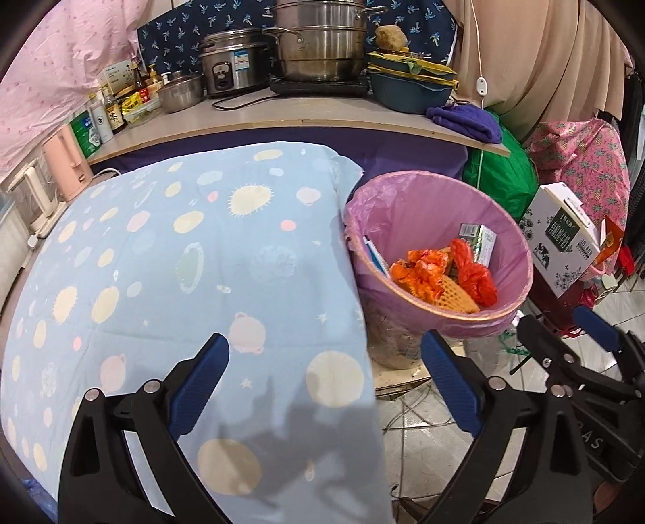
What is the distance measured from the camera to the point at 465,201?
330mm

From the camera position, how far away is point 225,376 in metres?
0.18

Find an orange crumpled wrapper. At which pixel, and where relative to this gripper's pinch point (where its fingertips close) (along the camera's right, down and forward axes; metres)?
(419, 270), offset (0.098, -0.025, 0.107)

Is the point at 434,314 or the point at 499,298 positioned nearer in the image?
the point at 434,314

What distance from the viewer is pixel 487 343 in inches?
23.55

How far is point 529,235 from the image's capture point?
22.32 inches

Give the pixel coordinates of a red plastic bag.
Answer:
(474, 278)

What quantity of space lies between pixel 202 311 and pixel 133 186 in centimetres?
37.2

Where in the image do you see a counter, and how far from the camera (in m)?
[282,113], 0.495 m

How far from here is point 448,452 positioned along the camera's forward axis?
62.7 cm

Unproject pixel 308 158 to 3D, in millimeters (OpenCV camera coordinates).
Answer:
(-25, -180, 406)

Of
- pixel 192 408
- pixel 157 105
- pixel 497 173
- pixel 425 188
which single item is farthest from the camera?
pixel 157 105

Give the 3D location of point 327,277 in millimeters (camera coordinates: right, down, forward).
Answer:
(4, 16, 255)

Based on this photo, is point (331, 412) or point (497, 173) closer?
point (331, 412)

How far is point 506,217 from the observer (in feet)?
0.91

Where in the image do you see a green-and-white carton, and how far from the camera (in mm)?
[482, 248], 292 mm

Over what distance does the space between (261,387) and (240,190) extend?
0.888 ft

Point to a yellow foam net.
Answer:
[456, 298]

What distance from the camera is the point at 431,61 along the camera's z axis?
59.9 cm

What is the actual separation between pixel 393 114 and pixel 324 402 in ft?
1.92

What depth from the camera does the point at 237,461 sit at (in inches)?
5.42

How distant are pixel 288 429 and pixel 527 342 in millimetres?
180

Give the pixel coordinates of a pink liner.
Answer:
[520,250]
